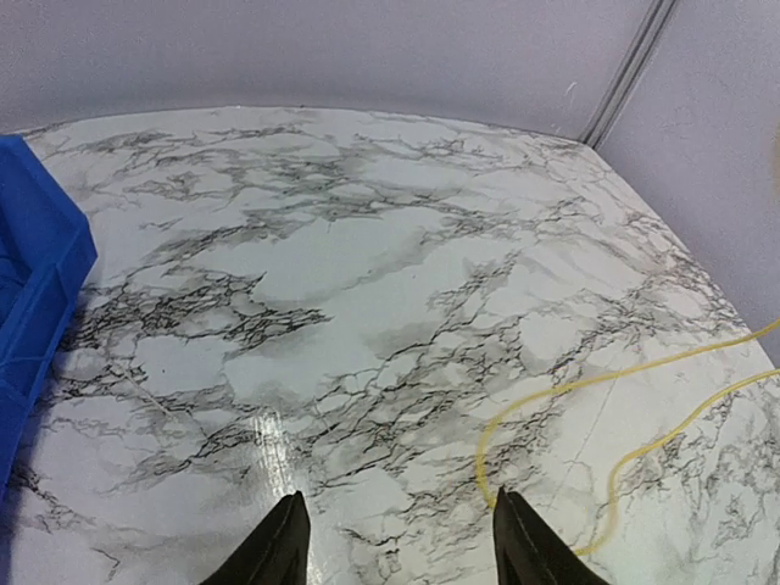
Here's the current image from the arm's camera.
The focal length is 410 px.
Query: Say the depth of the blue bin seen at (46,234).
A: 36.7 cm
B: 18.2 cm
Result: B
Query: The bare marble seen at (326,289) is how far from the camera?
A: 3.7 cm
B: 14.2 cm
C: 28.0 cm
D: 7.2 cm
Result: C
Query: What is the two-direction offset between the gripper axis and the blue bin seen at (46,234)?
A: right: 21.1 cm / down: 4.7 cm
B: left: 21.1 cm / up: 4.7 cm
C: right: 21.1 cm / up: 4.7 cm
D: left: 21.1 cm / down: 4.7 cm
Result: B
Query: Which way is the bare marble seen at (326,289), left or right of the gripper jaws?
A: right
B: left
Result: B
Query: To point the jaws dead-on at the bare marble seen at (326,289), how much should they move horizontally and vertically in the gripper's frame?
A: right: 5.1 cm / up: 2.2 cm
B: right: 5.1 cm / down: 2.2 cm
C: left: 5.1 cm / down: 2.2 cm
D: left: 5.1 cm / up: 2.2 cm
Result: C
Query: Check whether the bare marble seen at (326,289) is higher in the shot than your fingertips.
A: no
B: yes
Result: B
